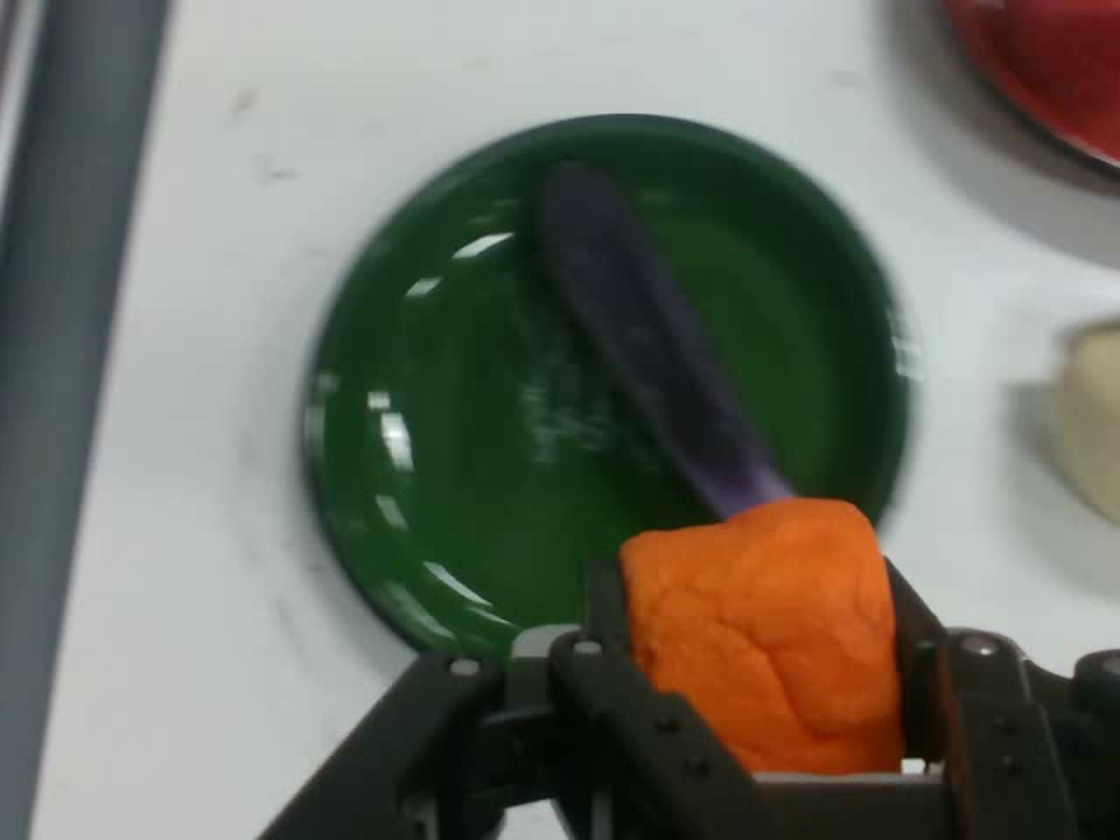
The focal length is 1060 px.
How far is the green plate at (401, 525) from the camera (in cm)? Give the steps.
Actual size ≈ 21.4 cm
Edges: (304, 466), (879, 264)
Apparent size = sqrt((879 - 304)^2 + (466 - 264)^2) = 609 px
Distance = focal length * actual size / apparent size = 1060 * 21.4 / 609 = 37.2 cm
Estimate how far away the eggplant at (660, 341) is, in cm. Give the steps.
Actual size ≈ 3.6 cm
Edges: (609, 374), (698, 319)
Apparent size = sqrt((698 - 609)^2 + (374 - 319)^2) = 105 px
Distance = focal length * actual size / apparent size = 1060 * 3.6 / 105 = 36.3 cm
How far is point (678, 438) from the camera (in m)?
0.357
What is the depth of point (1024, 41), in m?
0.401
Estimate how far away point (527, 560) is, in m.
0.381
